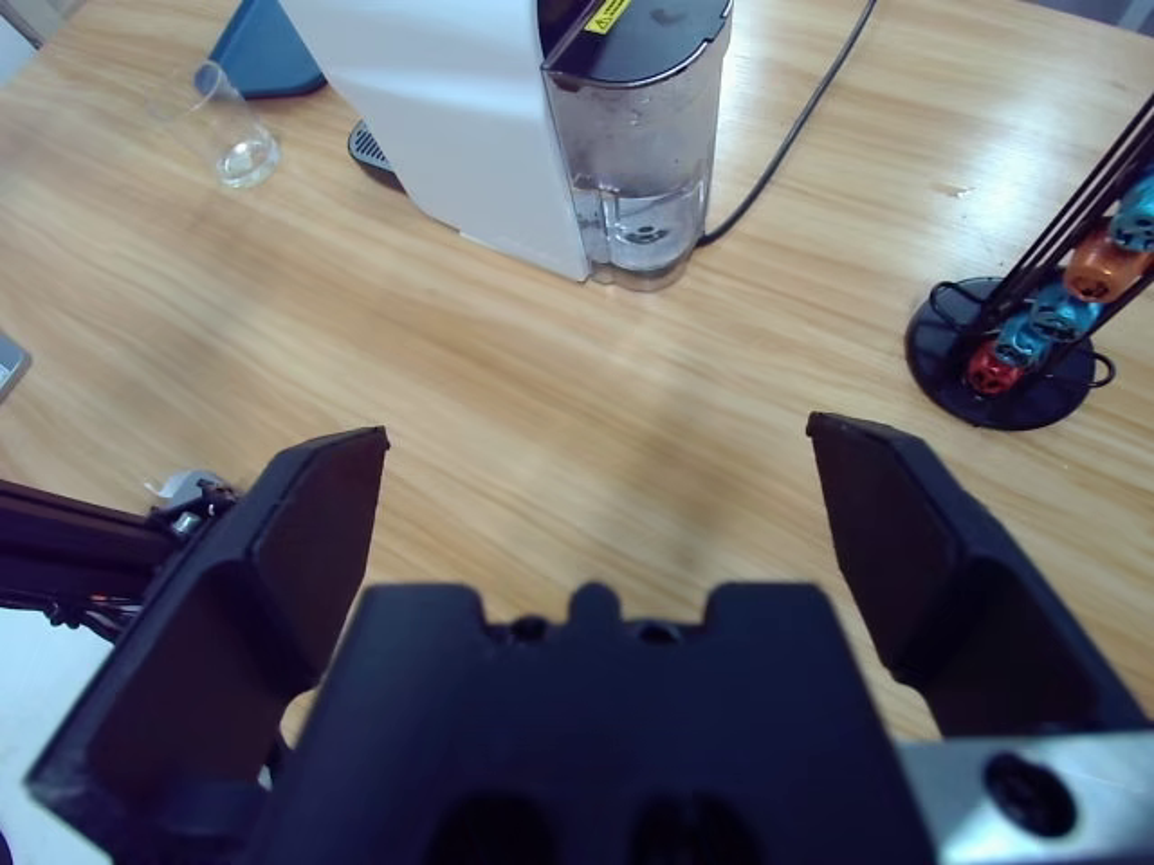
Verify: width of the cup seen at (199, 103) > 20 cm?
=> no
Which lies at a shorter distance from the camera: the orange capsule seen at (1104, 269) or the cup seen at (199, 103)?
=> the orange capsule
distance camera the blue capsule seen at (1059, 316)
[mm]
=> 253 mm
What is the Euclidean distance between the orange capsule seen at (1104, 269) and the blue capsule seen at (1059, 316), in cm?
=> 3.4 cm
